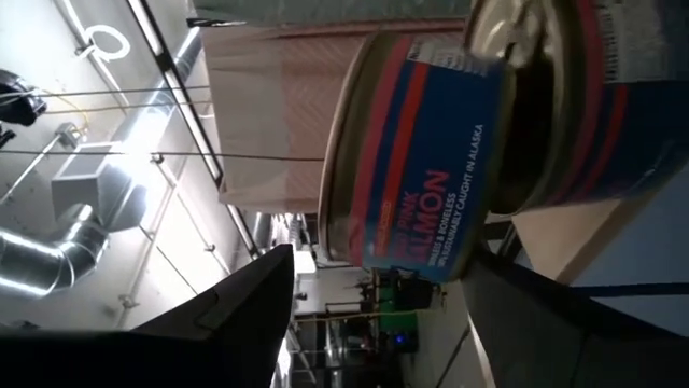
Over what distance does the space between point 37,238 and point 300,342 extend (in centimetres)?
392.2

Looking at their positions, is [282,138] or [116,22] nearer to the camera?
[282,138]

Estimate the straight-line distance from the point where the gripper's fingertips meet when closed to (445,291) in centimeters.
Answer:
412.2

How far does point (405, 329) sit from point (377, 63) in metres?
5.691

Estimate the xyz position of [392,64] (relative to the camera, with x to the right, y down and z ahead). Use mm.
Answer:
(11, -33, 89)

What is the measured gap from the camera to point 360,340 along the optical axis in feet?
17.288

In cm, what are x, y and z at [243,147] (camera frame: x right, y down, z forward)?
(-49.6, -23.0, 166.9)

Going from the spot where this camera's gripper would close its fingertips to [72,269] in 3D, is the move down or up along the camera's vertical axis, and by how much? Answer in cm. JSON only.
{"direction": "down", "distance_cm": 37.9}

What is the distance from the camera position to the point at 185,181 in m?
3.597

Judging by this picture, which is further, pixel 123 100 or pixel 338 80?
pixel 123 100

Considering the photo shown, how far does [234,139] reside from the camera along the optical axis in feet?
5.451

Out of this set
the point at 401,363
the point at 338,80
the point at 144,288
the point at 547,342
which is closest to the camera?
the point at 547,342

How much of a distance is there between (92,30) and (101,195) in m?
1.273

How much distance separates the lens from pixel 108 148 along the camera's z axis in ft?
7.651

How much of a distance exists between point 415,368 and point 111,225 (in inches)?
194.58

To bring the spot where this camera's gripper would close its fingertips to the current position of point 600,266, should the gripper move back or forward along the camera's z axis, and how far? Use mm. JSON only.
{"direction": "forward", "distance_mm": 254}

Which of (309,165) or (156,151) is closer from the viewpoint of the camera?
(309,165)

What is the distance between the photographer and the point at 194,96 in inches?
103.45

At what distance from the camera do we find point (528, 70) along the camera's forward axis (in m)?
0.105

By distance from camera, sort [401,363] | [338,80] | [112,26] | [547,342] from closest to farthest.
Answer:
[547,342], [338,80], [112,26], [401,363]

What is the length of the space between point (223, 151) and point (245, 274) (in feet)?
5.640

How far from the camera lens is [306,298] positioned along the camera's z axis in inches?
200.62

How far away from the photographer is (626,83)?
3.66 inches

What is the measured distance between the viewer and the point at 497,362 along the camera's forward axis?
81mm

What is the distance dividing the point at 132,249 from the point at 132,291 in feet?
1.130

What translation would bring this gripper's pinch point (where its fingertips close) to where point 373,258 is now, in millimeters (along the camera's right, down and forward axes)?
(-3, -1, -11)

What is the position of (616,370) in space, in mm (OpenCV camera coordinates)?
(39, 25, 50)
